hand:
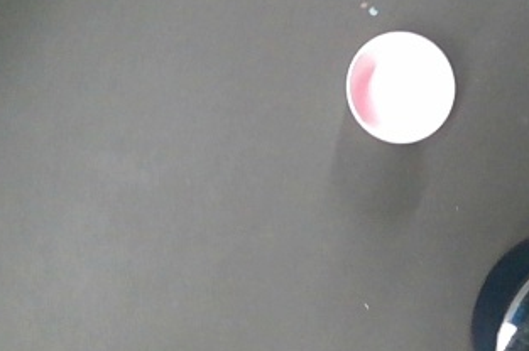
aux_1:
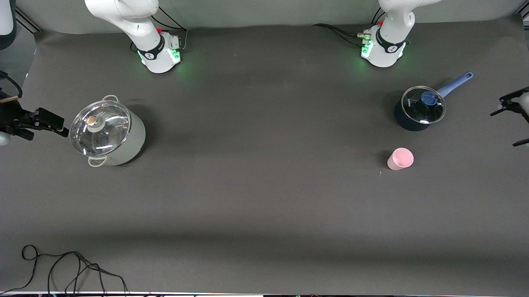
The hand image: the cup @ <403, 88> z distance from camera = 45.5cm.
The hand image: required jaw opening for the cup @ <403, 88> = 7.7cm.
